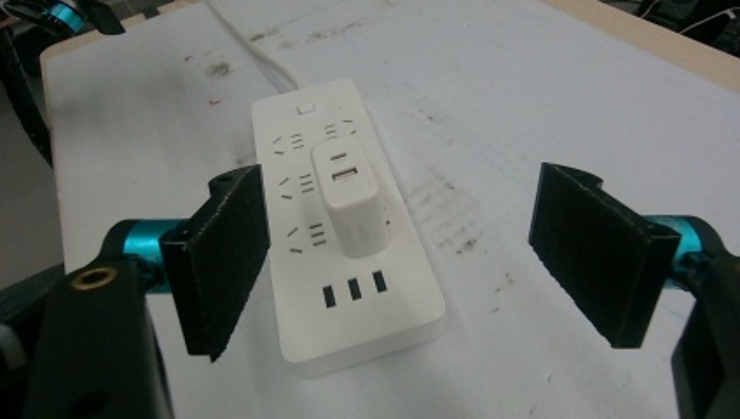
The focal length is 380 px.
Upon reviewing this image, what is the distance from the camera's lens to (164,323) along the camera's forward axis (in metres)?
0.233

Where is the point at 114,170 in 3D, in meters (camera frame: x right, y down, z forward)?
(-0.219, -0.035, 0.323)

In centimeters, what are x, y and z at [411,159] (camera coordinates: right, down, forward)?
(3.3, -3.9, 29.2)

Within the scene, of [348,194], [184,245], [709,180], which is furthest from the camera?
[709,180]

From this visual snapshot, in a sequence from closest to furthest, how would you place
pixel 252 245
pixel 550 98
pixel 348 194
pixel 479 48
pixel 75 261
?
pixel 252 245 → pixel 348 194 → pixel 75 261 → pixel 550 98 → pixel 479 48

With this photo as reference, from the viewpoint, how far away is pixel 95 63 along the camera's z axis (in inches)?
17.24

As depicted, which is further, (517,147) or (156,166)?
(156,166)

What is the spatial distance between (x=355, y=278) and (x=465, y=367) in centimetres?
7.4

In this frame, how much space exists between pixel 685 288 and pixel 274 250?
18.7 cm

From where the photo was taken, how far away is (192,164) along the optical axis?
1.037ft

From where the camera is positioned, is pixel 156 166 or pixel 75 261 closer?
pixel 75 261

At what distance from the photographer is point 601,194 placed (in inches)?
3.55

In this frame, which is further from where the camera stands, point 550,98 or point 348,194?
point 550,98

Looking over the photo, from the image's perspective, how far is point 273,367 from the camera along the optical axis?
21.0cm

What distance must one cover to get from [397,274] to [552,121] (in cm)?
19.4

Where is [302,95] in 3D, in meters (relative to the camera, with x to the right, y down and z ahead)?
(-0.053, -0.094, 0.307)

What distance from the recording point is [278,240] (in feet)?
0.739

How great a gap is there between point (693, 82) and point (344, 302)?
1.101 ft

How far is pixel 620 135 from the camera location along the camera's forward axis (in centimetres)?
28.2

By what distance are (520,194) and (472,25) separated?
230 mm

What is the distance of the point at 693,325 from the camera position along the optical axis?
0.228 ft

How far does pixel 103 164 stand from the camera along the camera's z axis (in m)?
0.329

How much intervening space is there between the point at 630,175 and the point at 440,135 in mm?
136
